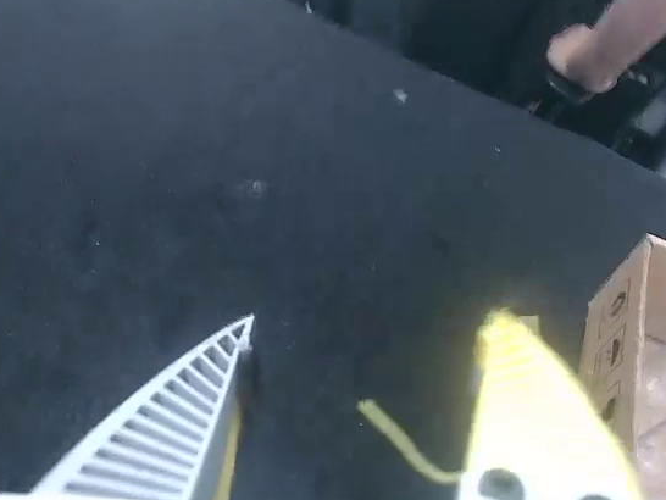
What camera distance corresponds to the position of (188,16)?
1.438 feet

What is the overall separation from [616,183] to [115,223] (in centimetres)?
34.0

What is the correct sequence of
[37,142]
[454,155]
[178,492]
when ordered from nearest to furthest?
[178,492] → [37,142] → [454,155]

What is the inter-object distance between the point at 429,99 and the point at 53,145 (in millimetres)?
267

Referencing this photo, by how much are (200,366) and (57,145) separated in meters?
0.238

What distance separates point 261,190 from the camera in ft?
1.016

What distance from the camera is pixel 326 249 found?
290 millimetres

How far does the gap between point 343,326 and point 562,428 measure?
17.0 centimetres

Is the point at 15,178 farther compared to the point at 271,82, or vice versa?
the point at 271,82

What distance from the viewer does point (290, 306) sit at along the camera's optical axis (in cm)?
25.9

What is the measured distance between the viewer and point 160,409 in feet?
0.317

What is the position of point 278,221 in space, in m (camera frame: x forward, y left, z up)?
(0.296, 0.029, 0.015)

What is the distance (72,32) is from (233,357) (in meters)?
0.360

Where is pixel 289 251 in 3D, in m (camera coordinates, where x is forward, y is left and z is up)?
(0.282, 0.022, -0.001)

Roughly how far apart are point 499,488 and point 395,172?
0.927 feet

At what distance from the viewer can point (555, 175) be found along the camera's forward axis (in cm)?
39.2

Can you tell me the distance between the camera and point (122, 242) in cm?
26.1

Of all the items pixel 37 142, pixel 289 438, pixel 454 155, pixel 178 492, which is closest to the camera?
pixel 178 492

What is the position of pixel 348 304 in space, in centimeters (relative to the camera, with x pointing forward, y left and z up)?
(26.8, -0.7, -2.6)

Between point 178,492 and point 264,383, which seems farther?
point 264,383

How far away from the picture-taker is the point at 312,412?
0.226 m

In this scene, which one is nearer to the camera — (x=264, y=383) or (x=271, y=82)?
(x=264, y=383)

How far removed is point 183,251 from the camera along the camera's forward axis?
266 mm
